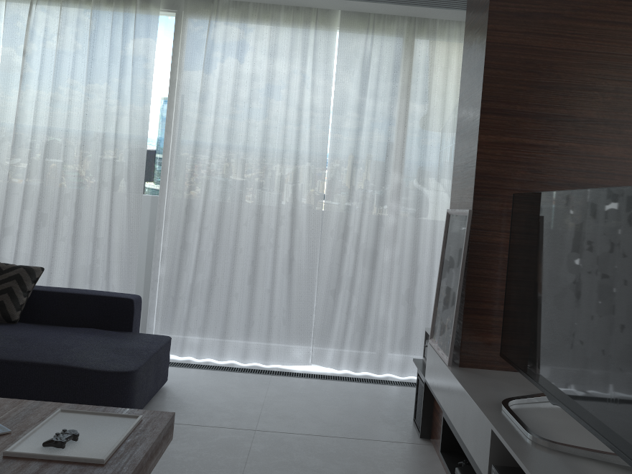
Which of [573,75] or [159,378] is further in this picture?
[159,378]

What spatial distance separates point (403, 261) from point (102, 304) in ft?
6.70

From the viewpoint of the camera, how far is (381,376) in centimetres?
455

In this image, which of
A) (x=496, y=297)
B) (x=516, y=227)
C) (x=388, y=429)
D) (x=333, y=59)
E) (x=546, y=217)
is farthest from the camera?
(x=333, y=59)

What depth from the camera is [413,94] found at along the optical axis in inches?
177

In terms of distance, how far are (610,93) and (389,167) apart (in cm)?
187

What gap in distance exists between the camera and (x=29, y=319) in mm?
3953

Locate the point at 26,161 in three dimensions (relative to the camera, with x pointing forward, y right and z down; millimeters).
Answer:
(4595, -2091, -549)

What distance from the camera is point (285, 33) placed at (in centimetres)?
448

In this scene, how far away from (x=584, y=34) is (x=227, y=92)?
2.54 meters

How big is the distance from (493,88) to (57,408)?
2205 millimetres

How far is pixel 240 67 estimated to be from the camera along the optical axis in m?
4.42

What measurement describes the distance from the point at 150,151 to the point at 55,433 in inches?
114

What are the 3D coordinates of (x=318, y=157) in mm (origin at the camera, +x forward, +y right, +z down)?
(4495, 18, -566)

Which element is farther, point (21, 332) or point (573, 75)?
point (21, 332)

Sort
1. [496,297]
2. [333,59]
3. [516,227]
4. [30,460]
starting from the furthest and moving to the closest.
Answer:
[333,59] → [496,297] → [516,227] → [30,460]

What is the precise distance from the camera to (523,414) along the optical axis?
224 centimetres

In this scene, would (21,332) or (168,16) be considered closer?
(21,332)

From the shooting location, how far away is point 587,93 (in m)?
2.79

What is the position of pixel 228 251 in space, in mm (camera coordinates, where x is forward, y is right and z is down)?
(4546, -625, 102)

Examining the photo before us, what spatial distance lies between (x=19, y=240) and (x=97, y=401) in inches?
77.1

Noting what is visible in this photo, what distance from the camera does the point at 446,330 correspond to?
301cm

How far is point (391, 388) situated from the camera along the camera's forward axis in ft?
14.0
